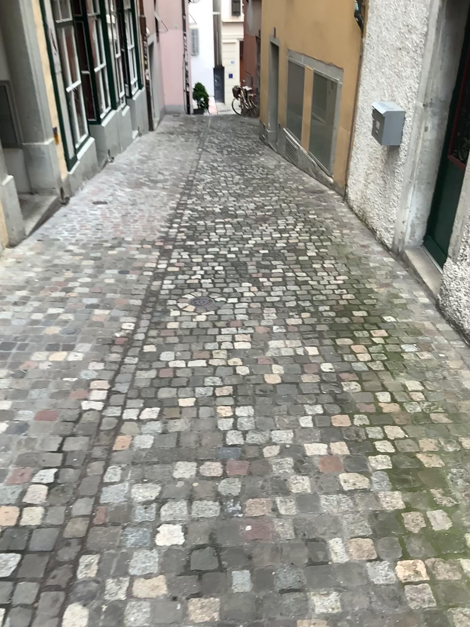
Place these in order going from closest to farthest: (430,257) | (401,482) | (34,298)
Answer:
(401,482)
(34,298)
(430,257)

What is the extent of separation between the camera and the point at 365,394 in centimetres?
270

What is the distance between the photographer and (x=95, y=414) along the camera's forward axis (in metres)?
2.56

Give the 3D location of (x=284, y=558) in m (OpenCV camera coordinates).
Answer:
(0.17, 0.86, 1.80)

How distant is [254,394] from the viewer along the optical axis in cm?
272

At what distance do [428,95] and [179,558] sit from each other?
3.60 metres

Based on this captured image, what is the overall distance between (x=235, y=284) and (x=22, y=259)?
188cm

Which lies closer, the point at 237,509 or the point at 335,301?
the point at 237,509

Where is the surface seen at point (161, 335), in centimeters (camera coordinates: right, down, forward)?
(-46, 18, 332)

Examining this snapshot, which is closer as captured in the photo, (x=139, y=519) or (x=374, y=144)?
(x=139, y=519)

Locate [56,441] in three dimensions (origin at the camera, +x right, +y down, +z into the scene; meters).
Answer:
(-0.80, 0.61, 2.36)

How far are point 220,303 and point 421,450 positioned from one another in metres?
1.85

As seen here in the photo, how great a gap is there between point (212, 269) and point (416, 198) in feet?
5.79

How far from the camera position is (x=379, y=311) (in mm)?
3619

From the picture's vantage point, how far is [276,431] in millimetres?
2445

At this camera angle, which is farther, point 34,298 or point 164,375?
point 34,298

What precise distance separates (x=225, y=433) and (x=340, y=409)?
59cm

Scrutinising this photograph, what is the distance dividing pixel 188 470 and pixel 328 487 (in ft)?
1.90

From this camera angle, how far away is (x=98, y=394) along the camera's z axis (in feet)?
8.89

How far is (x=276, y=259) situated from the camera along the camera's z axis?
4.55 m

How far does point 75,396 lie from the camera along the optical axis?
2680mm

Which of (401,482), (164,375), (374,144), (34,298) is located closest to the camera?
(401,482)

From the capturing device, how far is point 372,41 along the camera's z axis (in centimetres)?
462
